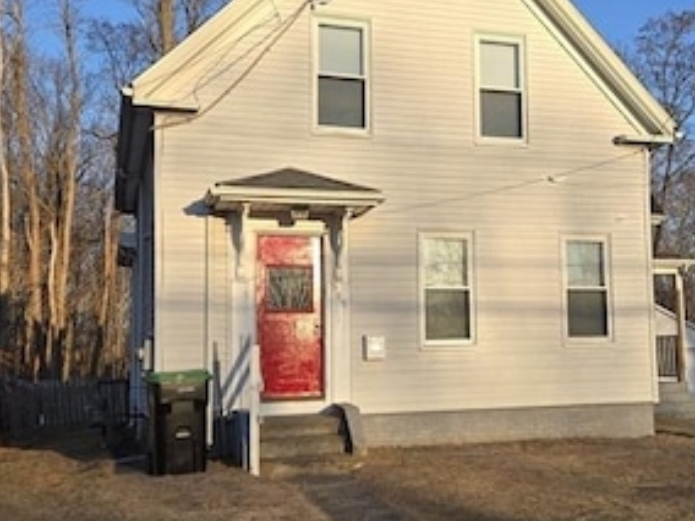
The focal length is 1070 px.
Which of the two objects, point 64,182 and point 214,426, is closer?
point 214,426

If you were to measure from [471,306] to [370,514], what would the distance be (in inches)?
227

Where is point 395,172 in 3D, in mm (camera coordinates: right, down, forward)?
(651, -1177, 14317)

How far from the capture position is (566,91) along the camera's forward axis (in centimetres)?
1513

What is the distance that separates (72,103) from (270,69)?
2954 cm

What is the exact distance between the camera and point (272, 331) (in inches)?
545

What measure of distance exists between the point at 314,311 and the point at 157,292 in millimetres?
1976

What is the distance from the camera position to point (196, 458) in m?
11.9

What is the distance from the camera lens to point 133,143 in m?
16.4

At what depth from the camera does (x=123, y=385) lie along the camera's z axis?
22.9 metres

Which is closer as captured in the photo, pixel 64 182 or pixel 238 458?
pixel 238 458

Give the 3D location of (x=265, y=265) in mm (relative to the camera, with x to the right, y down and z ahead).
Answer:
(-1012, 63, 13897)

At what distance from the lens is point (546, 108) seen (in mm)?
14985

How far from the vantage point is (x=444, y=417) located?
14.1 metres

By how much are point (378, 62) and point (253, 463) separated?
5.68m

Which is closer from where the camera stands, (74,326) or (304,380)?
(304,380)

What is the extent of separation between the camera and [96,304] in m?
49.5

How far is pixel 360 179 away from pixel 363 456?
3662 mm

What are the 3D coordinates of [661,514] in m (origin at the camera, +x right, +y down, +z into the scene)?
(2.50, 2.04, 8.23)

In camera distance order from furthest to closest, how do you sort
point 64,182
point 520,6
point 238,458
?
point 64,182 > point 520,6 > point 238,458

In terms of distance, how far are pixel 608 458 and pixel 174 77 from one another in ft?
23.2

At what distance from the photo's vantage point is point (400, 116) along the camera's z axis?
47.3 feet

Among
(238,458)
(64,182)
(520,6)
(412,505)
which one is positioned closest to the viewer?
(412,505)
